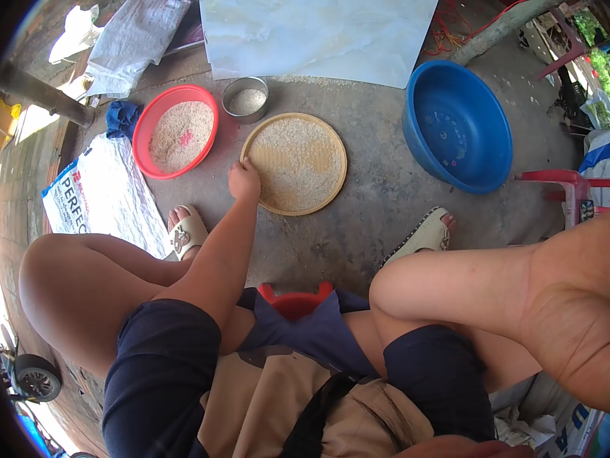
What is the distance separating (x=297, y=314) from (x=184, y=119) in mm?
589

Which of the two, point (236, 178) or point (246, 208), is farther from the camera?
point (236, 178)

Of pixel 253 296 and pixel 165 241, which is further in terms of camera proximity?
pixel 165 241

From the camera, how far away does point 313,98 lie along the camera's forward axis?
59.0 centimetres

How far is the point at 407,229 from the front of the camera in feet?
2.057

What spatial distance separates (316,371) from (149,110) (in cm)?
70.0

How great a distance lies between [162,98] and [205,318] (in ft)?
1.952

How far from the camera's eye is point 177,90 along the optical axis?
0.487 metres

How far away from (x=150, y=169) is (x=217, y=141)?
20.4cm

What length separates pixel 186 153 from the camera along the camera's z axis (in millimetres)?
561

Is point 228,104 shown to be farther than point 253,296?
Yes

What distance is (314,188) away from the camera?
0.592 m

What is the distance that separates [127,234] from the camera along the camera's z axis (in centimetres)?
53.5

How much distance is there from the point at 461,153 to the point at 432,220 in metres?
0.297

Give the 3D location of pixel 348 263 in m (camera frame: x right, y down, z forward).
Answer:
(0.116, 0.093, 0.619)

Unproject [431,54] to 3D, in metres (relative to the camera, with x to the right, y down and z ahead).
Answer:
(0.443, -0.643, 0.584)

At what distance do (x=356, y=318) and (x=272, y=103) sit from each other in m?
0.574

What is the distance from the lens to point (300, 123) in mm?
578

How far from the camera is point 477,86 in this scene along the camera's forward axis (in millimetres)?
479

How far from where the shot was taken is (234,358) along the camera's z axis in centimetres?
23.0

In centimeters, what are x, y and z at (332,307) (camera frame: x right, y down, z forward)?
(4.8, 13.9, 40.1)
